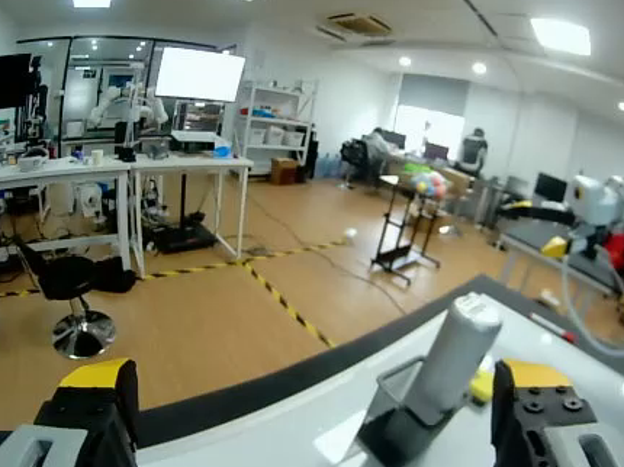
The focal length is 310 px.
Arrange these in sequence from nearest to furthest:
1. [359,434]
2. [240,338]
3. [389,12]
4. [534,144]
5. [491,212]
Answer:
[359,434] < [240,338] < [389,12] < [534,144] < [491,212]

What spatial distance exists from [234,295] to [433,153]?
4.227 meters

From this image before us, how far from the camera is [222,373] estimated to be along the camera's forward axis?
123.9 centimetres

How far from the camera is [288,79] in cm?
458.6

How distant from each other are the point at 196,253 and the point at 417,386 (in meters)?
2.201

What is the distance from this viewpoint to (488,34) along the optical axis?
2601 millimetres

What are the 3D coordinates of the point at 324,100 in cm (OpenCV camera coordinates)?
(20.7, -231.9, 502.1)

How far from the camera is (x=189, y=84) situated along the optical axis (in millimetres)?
1813

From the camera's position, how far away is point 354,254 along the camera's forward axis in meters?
2.706

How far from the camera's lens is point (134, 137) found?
2.309 m

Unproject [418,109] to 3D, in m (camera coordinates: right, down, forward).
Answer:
(1.907, -2.236, 4.980)

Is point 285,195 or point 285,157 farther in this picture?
point 285,157

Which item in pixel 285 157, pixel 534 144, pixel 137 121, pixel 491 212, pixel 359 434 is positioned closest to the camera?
pixel 359 434

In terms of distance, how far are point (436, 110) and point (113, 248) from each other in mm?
5088

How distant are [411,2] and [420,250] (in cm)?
268.5

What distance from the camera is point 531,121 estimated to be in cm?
348.9

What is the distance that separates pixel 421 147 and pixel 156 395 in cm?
526.0

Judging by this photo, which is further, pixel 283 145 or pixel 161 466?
pixel 283 145

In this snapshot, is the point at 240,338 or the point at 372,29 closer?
the point at 240,338

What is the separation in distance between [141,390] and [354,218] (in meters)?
3.079

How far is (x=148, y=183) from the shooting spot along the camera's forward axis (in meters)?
3.226

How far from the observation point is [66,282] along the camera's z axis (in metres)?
0.987

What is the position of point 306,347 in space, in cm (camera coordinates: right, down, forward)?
(-2.8, 58.8, 151.2)
